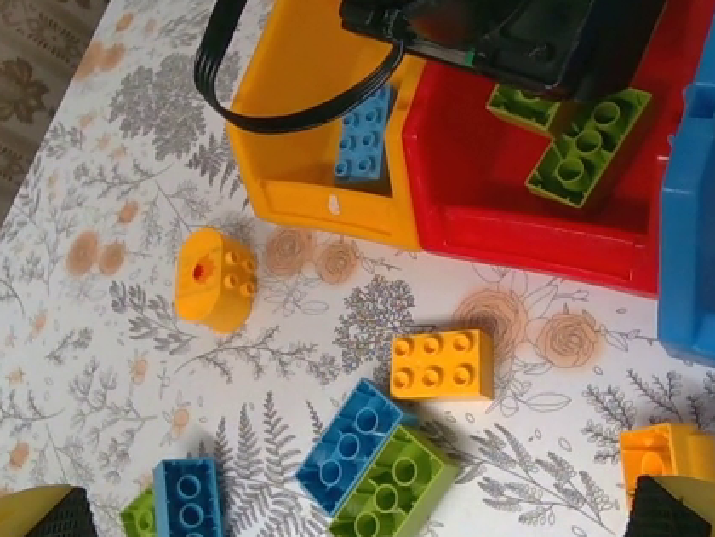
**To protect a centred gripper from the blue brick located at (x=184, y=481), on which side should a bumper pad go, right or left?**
left

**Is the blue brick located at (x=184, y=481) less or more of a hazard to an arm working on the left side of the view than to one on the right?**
more

